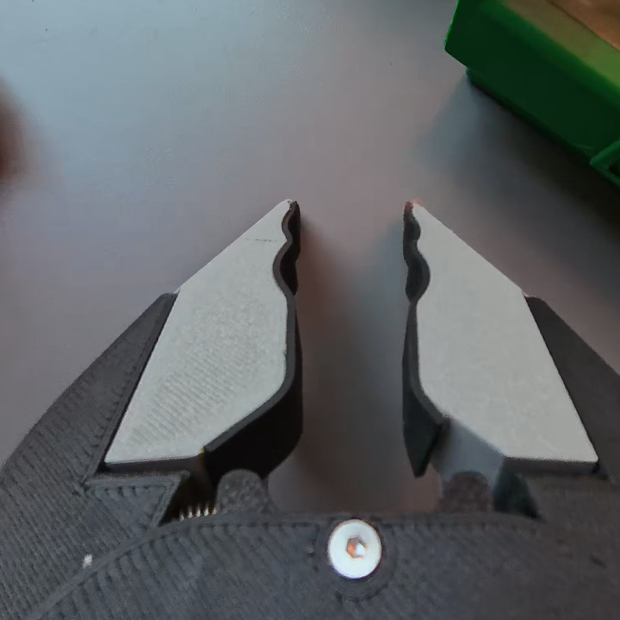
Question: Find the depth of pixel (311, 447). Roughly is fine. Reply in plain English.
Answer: Estimated at 0.14 m.

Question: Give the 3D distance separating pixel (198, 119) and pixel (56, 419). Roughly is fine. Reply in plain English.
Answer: Looks like 0.12 m.

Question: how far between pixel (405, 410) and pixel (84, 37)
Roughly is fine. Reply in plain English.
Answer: It comes to 0.17 m.

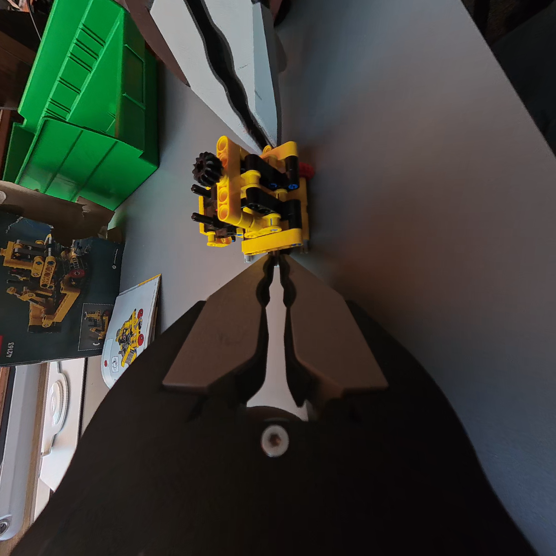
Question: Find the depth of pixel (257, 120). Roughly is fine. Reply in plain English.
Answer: Estimated at 0.14 m.

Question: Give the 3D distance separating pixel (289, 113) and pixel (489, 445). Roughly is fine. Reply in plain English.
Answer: Looks like 0.22 m.

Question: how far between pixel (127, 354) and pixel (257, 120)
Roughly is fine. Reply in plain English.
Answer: It comes to 0.24 m.

